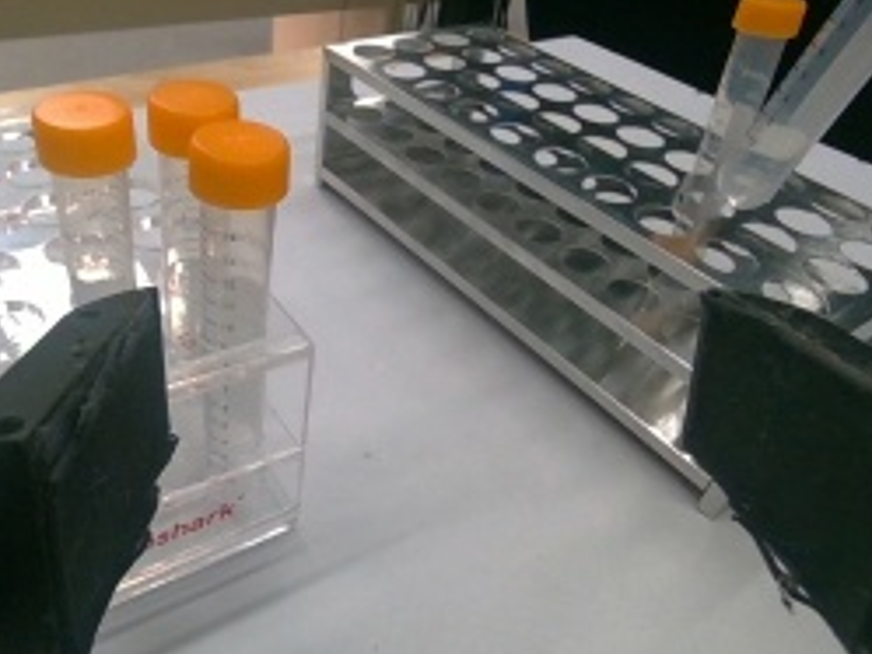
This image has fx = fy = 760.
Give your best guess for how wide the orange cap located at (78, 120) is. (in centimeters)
about 1.9 cm
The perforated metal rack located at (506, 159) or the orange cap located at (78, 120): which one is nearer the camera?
the orange cap
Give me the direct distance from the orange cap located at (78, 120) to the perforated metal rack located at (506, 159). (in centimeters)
about 16.6 cm
